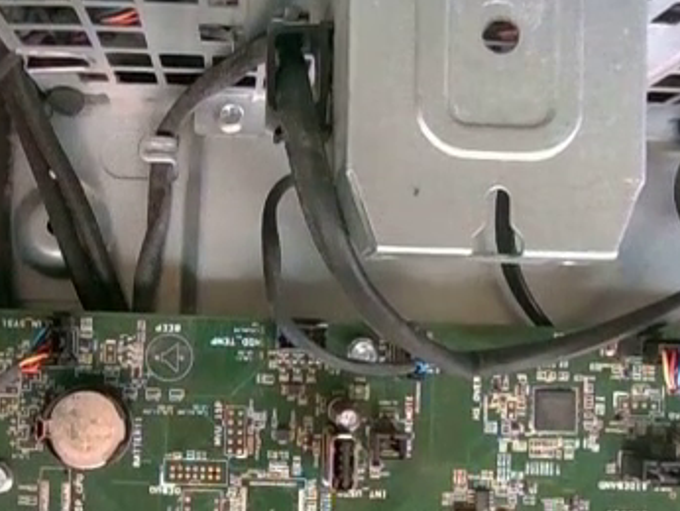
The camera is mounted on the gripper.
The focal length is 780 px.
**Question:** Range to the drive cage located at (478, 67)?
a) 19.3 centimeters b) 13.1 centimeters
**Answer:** b)

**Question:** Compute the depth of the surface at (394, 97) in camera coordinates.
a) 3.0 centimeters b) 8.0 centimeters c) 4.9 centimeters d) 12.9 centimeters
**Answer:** d)

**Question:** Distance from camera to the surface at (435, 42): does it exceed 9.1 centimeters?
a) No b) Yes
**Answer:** b)

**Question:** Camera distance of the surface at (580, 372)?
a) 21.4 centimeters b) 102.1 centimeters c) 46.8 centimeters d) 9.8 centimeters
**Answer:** a)

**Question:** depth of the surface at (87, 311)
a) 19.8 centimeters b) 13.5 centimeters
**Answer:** a)

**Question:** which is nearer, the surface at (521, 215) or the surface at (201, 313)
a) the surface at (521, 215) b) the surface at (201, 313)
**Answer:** a)

